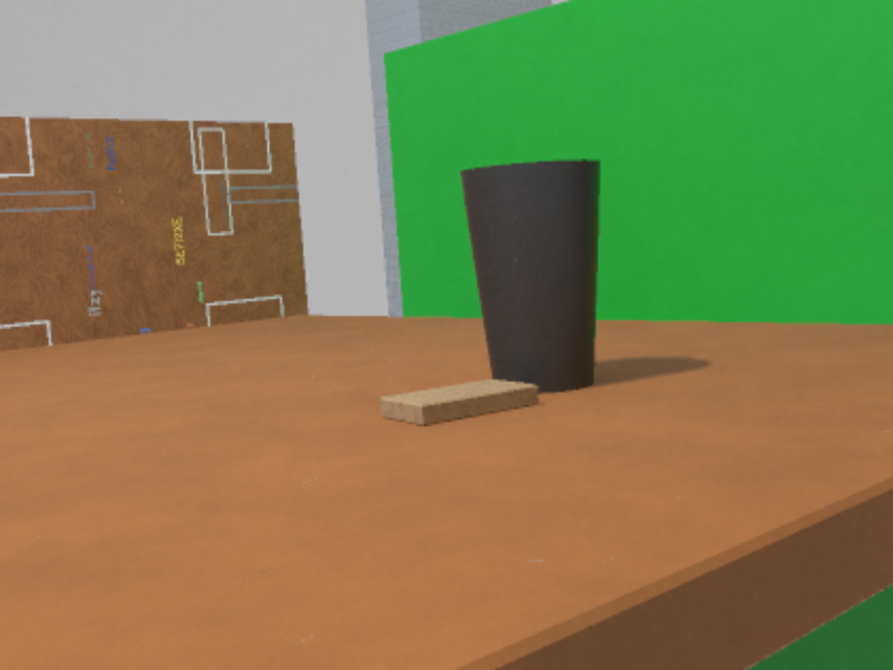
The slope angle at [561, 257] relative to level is 85°.
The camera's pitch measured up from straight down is 85°.
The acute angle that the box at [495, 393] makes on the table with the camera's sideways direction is 34°.
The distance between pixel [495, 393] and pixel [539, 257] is 70 millimeters.
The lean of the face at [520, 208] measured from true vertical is 5°.
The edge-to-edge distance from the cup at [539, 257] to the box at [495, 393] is 12 millimeters.
